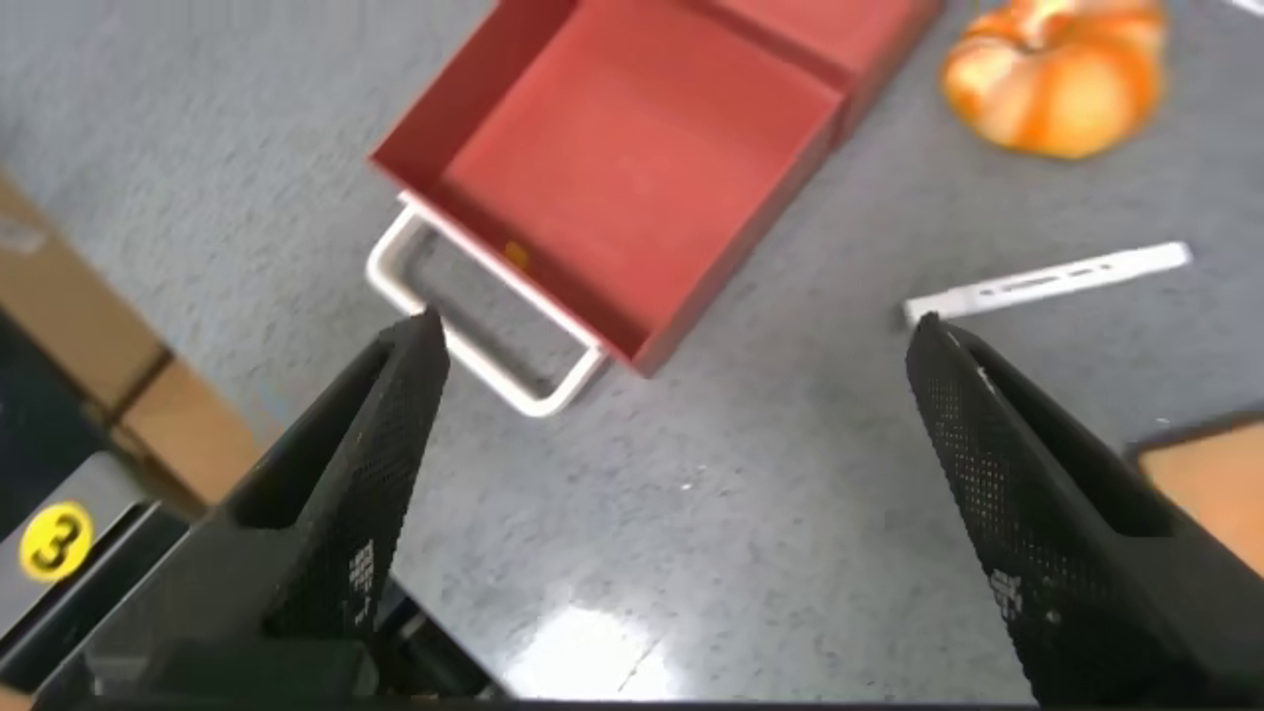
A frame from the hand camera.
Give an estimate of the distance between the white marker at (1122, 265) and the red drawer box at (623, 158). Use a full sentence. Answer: From the white marker at (1122, 265) to the red drawer box at (623, 158) it is 27.8 centimeters.
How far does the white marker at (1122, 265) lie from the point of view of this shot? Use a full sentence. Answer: Along the camera's viewing axis, the white marker at (1122, 265) is 32.8 centimeters out.
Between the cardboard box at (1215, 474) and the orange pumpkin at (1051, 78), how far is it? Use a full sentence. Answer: The direct distance between the orange pumpkin at (1051, 78) and the cardboard box at (1215, 474) works out to 20.9 centimeters.
